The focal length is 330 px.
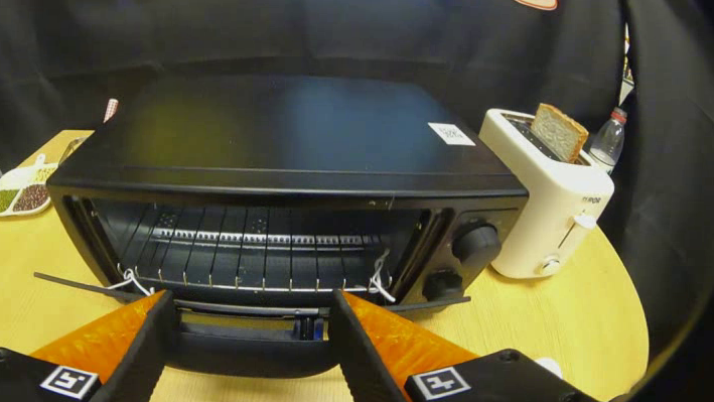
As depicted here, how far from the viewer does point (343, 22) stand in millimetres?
510

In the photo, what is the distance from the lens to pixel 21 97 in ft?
1.296

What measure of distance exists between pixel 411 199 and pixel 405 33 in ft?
1.689

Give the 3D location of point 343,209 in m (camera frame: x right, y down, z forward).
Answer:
(-0.007, 0.005, 0.177)

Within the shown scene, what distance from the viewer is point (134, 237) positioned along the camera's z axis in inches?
9.70

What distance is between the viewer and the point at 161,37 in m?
0.440

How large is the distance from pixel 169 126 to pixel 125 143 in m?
0.039

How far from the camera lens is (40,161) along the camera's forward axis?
36.3 centimetres

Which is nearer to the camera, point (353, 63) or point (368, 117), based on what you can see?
point (368, 117)

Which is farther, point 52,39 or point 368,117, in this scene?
point 52,39

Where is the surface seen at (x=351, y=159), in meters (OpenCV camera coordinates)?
(-0.003, -0.028, 0.196)

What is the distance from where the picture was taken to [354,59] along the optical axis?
1.844ft

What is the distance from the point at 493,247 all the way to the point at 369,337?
0.481 ft

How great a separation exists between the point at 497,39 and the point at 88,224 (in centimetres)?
78.6

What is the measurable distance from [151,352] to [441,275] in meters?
0.214

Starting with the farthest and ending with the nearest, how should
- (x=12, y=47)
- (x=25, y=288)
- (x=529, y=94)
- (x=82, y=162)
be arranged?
1. (x=529, y=94)
2. (x=12, y=47)
3. (x=25, y=288)
4. (x=82, y=162)

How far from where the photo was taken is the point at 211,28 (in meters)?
0.459

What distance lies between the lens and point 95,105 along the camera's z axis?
48.0 centimetres

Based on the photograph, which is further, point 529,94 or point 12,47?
point 529,94

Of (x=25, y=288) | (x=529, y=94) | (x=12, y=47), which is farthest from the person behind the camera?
(x=529, y=94)

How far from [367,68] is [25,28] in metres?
0.761

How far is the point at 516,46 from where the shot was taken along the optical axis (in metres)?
0.604

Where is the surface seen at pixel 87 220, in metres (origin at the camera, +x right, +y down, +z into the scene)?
(-0.180, 0.021, 0.165)
